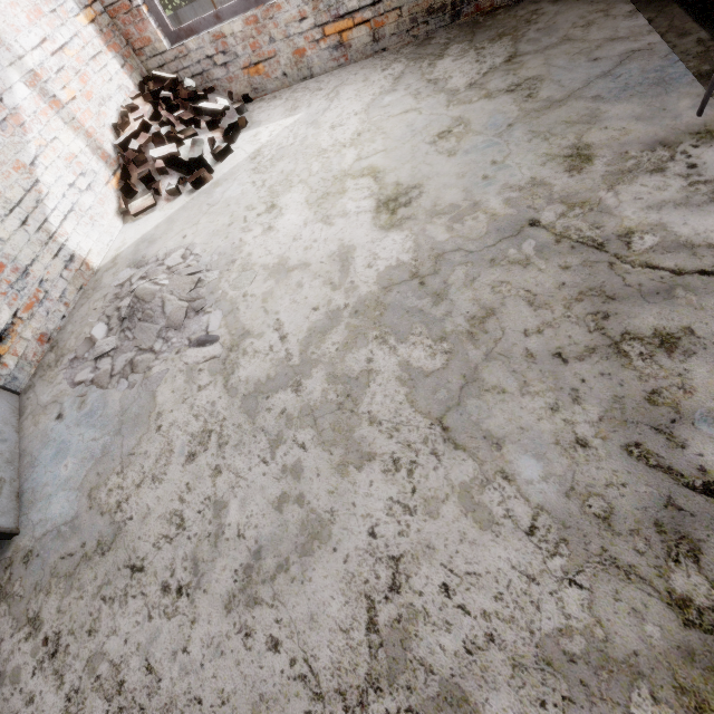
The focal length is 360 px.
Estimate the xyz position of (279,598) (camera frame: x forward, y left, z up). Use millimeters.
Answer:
(1421, 309, -961)

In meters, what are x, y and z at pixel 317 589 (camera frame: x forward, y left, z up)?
(1.39, 0.15, -0.91)

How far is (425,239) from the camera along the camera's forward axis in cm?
218

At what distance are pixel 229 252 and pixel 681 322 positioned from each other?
2.76m

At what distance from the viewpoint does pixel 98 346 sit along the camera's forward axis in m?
2.62

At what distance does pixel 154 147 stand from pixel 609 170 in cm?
405

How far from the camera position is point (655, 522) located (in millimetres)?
1179

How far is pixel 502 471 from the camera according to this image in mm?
1400

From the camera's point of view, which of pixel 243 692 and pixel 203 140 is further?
pixel 203 140

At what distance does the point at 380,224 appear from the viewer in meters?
2.38

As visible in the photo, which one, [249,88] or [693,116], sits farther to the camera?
[249,88]

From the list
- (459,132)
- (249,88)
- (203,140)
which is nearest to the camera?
(459,132)

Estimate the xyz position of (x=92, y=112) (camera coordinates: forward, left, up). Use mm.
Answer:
(3459, 2567, 2373)

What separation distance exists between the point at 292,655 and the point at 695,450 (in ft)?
5.29

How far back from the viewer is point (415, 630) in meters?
1.23

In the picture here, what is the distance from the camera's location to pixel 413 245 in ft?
7.18

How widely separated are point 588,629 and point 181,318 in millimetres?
2619

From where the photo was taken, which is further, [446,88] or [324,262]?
[446,88]

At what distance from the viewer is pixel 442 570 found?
1.30 meters

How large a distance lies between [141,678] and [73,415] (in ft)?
5.48

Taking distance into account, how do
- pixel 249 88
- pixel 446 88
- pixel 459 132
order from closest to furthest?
1. pixel 459 132
2. pixel 446 88
3. pixel 249 88

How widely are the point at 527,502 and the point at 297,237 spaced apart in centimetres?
219

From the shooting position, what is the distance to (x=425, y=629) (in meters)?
1.23
